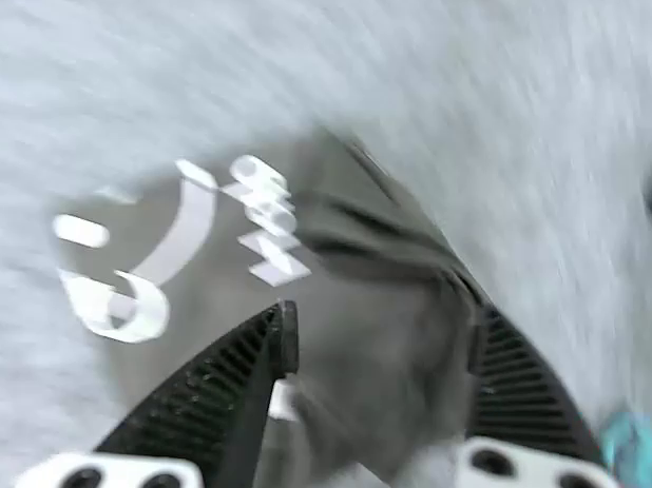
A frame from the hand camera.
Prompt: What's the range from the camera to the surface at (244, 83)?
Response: About 22.3 cm

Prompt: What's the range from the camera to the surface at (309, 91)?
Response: About 22.9 cm

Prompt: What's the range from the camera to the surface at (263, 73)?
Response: About 22.4 cm

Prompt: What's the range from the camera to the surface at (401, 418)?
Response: About 22.8 cm

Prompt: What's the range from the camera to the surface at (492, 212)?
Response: About 25.4 cm

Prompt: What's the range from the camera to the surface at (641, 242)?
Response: About 28.0 cm

